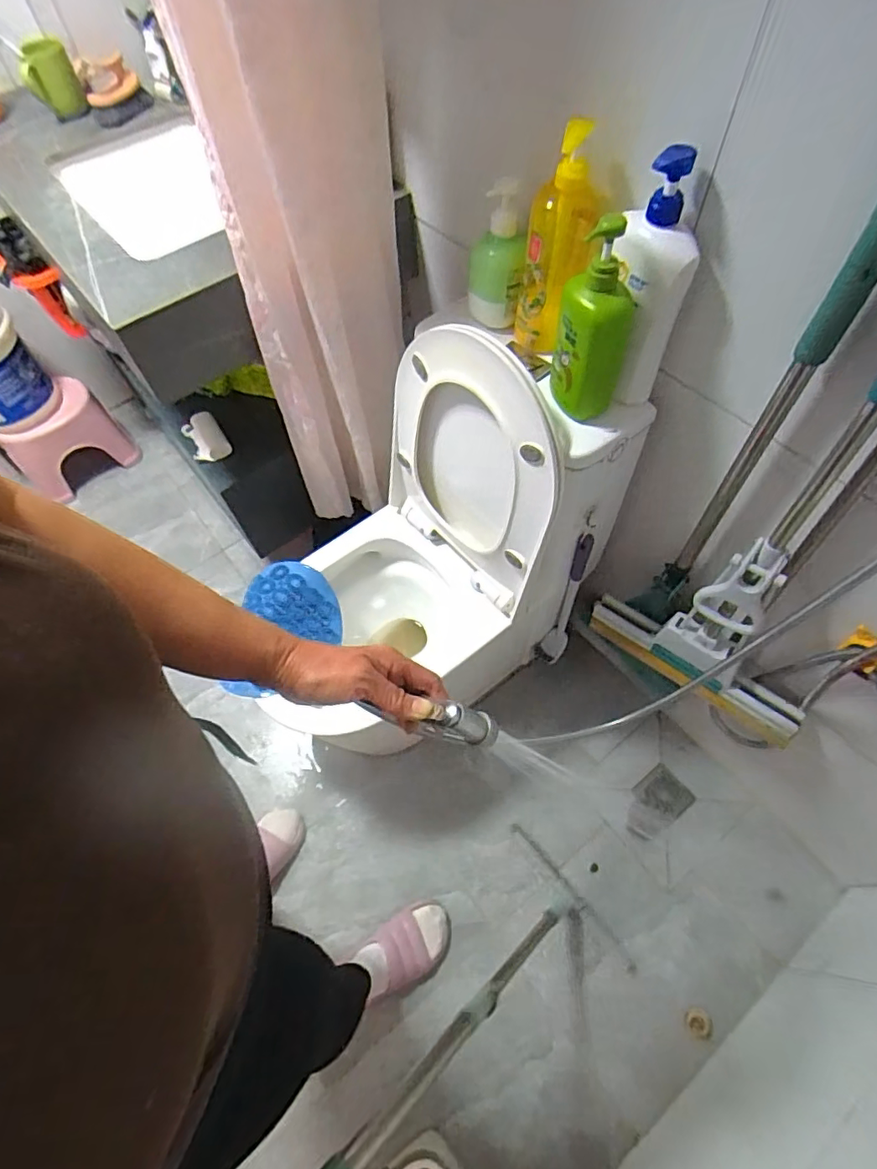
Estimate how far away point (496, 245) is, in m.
0.770
